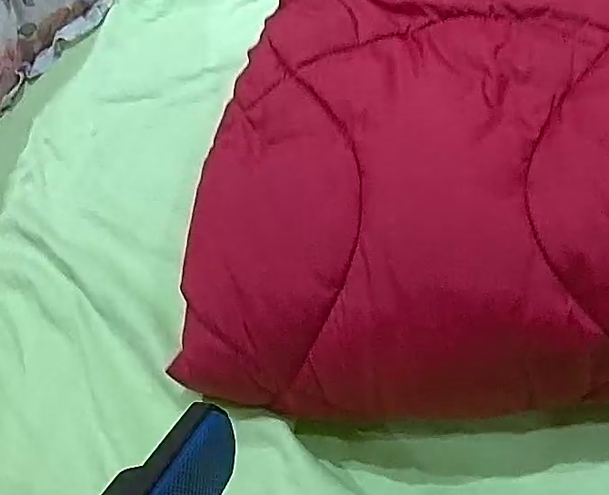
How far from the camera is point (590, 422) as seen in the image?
23.1 centimetres

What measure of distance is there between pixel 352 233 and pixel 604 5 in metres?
0.18

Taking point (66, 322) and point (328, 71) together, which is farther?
point (66, 322)

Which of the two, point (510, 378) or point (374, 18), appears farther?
point (374, 18)

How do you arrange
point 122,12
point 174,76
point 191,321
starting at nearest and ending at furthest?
point 191,321 → point 174,76 → point 122,12

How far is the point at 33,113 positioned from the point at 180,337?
37.9cm

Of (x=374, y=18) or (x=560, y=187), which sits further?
(x=374, y=18)

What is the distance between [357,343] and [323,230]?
0.05 m

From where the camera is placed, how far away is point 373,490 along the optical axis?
0.25 metres

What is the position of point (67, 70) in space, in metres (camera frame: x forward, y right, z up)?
(0.587, -0.279, 0.191)

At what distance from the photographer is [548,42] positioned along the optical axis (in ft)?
0.79

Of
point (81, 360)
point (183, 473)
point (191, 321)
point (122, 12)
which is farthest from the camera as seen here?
point (122, 12)

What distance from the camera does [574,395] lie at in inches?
7.87

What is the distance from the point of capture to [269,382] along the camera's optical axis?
24.0 cm

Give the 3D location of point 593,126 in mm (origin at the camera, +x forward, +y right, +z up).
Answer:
(202, 113, 49)

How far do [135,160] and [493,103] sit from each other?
0.31 m

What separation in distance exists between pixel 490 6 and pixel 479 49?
0.123 feet

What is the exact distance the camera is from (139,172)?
0.43 meters

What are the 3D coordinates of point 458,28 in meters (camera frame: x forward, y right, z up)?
(0.262, 0.073, 0.110)

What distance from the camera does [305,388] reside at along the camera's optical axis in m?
0.23

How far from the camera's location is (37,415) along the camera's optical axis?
0.33 meters

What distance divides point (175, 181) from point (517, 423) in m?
0.28

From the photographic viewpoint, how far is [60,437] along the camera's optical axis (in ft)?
1.04
